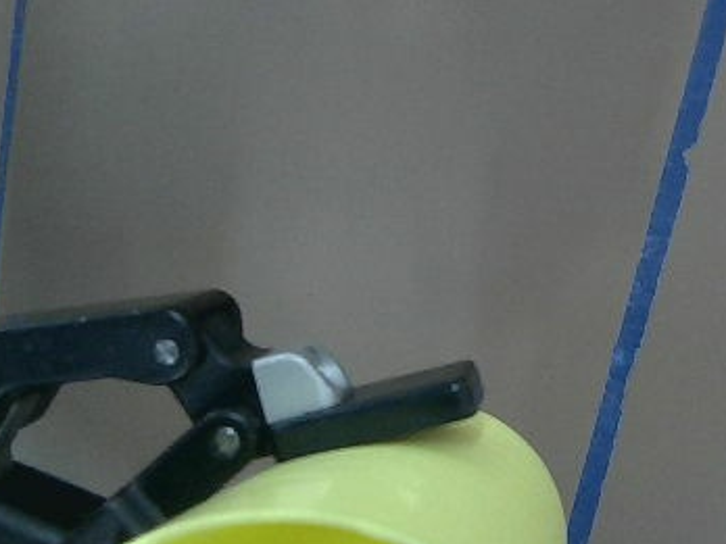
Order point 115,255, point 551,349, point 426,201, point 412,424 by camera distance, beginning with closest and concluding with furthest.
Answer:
point 412,424 < point 551,349 < point 426,201 < point 115,255

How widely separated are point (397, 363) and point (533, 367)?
69 mm

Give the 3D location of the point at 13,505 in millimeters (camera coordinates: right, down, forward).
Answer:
(-65, 44, 193)

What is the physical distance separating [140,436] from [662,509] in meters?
0.30

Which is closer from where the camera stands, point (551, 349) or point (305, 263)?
point (551, 349)

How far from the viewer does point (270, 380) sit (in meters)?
0.18

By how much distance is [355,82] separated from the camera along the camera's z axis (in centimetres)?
42.8

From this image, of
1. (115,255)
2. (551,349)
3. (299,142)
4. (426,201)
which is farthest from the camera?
(115,255)

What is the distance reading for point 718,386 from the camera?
341 millimetres

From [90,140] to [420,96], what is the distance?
222mm

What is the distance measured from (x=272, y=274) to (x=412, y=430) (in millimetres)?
302

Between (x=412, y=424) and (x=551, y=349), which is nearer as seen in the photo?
(x=412, y=424)

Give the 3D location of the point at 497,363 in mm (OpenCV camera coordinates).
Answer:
(56, 38, 399)

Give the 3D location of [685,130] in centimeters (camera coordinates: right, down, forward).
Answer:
(11.7, -5.1, 33.7)

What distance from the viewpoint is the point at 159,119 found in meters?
0.51

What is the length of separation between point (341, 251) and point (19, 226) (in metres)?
0.25

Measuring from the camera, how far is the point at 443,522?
0.15 m

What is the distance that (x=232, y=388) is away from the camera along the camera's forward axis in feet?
0.60

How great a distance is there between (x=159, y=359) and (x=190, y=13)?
13.39 inches

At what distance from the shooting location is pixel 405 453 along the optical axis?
0.17 meters

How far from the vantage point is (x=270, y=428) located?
183 millimetres

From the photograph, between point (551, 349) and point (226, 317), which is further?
point (551, 349)

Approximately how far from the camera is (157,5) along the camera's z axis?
50.2 centimetres
